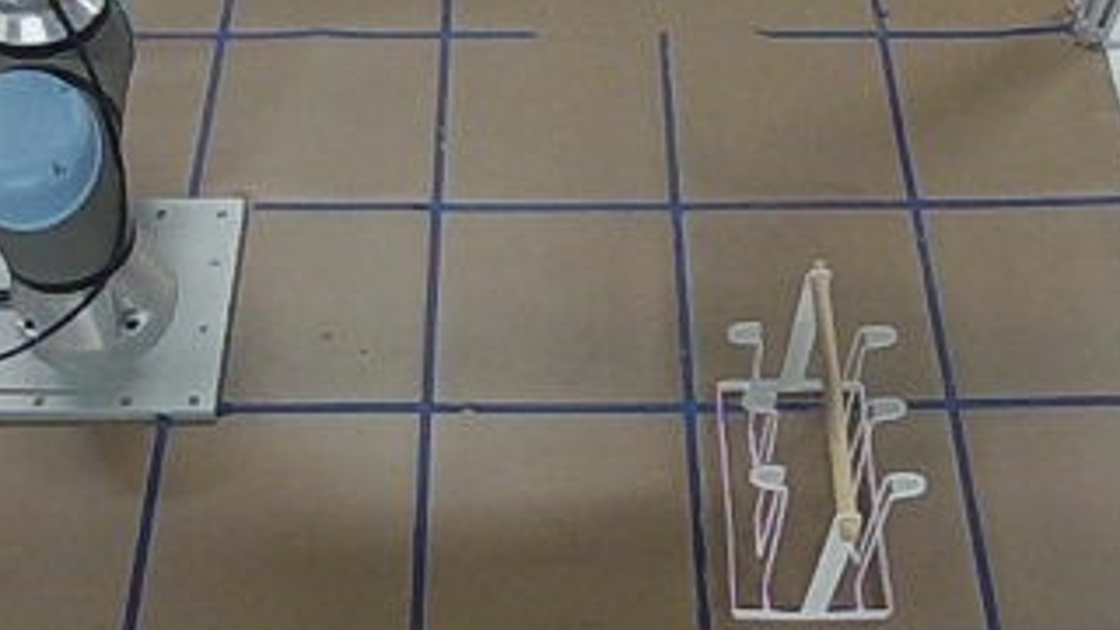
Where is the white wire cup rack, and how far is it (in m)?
(827, 481), 0.937 m
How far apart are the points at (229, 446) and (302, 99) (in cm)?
42.8
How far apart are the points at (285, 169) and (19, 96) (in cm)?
32.4
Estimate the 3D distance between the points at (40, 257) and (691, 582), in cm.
61.0
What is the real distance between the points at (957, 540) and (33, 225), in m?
0.814
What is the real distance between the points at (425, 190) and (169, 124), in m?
0.288
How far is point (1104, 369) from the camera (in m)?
1.198
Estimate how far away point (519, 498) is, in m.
1.136
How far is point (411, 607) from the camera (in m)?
1.088
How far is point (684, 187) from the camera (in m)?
1.313
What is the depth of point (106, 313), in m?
1.164
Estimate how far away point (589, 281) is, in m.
1.256
